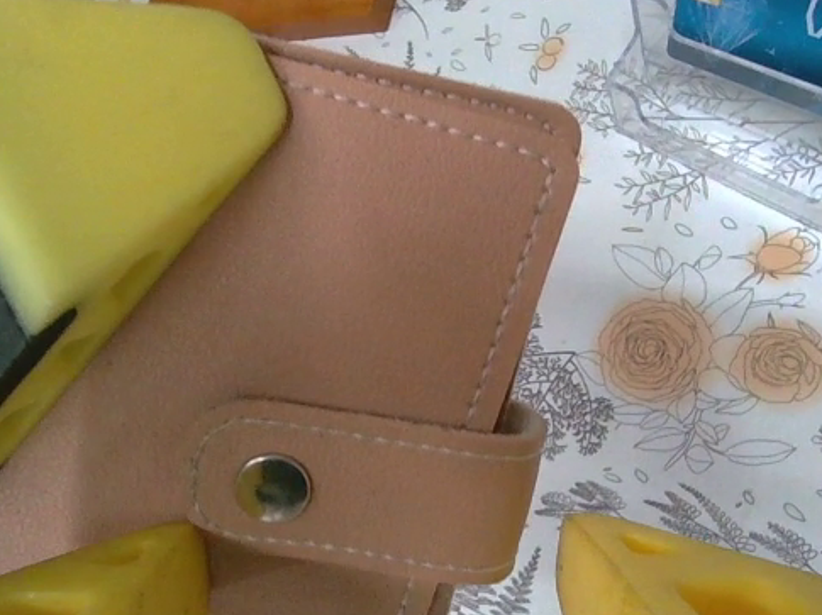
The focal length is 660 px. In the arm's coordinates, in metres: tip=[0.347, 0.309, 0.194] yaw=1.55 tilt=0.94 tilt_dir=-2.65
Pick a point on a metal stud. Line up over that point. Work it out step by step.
Metal stud: at (272, 487)
Spot straight below the gripper: (382, 551)
Error right in the picture ≈ 0.000 m
Error up in the picture ≈ 0.008 m
Picture right, in the arm's axes = (cos(yaw), sin(yaw)) = (cos(1.55), sin(1.55)) = (0.021, 1.000)
Picture up, in the arm's axes = (-sin(yaw), cos(yaw)) = (-1.000, 0.021)
Move = error right × picture right + error up × picture up = 0.000 × (0.021, 1.000) + 0.008 × (-1.000, 0.021) = (-0.008, 0.000) m
Goal = tip + move = (0.347, 0.309) + (-0.008, 0.000) = (0.339, 0.309) m
Length of the move = √((-0.008)² + 0.000²) = 0.008 m
Lined up to begin with (within 0.02 m)? 0.008 < 0.02, so yes
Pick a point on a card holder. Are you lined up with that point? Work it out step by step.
Card holder: at (387, 300)
Spot straight below the gripper: (382, 551)
Error right in the picture ≈ 0.013 m
Error up in the picture ≈ 0.029 m
Picture right, in the arm's axes = (cos(yaw), sin(yaw)) = (cos(1.55), sin(1.55)) = (0.021, 1.000)
Picture up, in the arm's axes = (-sin(yaw), cos(yaw)) = (-1.000, 0.021)
Move = error right × picture right + error up × picture up = 0.013 × (0.021, 1.000) + 0.029 × (-1.000, 0.021) = (-0.029, 0.014) m
Goal = tip + move = (0.347, 0.309) + (-0.029, 0.014) = (0.318, 0.323) m
Length of the move = √((-0.029)² + 0.014²) = 0.032 m
Lined up (within 0.02 m)? 0.032 ≥ 0.02, so no
